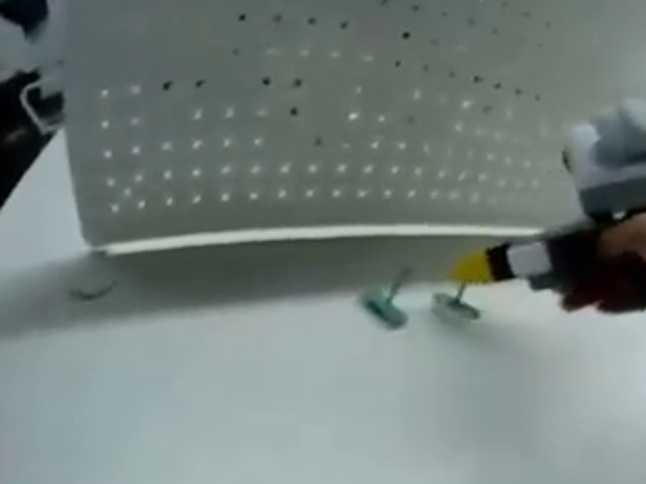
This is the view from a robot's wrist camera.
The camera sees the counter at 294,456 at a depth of 0.230 meters.
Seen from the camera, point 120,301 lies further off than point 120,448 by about 0.100 meters.
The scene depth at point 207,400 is 0.257 meters.
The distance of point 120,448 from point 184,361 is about 0.080 meters.
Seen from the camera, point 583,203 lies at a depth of 0.231 meters.
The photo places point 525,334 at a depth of 0.334 meters.
